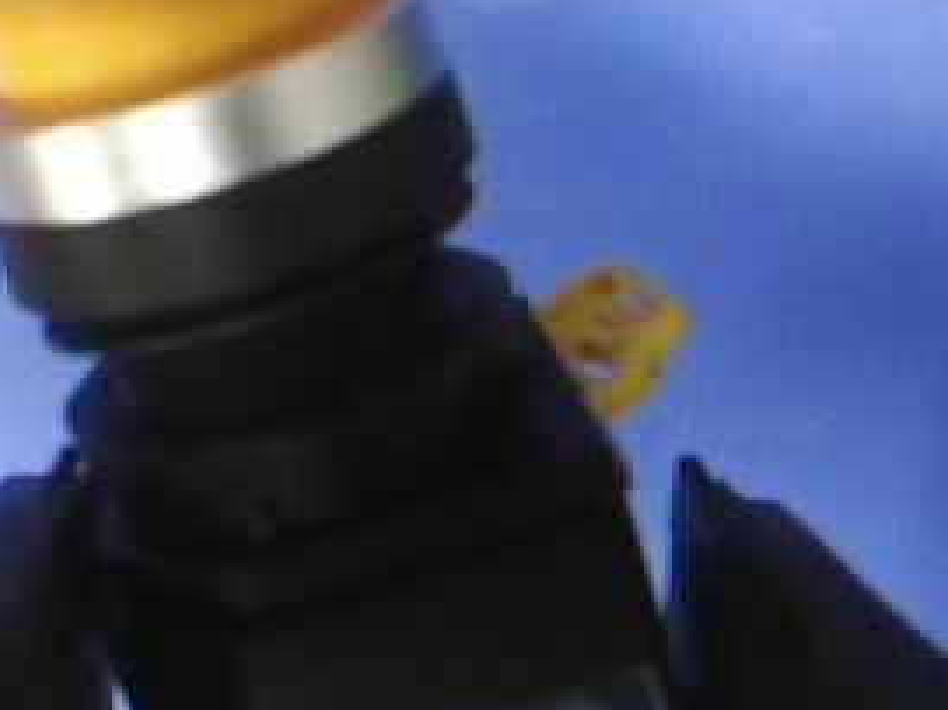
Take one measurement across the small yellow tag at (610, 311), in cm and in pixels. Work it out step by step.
Real size: about 1.1 cm
Opposite edges: (587, 272), (653, 383)
Size in pixels = sqrt((653 - 587)^2 + (383 - 272)^2) = 129 px
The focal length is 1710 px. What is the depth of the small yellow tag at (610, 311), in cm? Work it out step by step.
Distance = focal length * real size / size in pixels = 1710 * 1.1 / 129 = 14.6 cm
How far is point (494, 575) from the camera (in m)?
0.104
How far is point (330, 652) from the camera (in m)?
0.103
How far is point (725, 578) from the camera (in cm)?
11.1
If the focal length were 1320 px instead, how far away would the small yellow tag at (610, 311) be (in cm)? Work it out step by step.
Distance = focal length * real size / size in pixels = 1320 * 1.1 / 129 = 11.3 cm
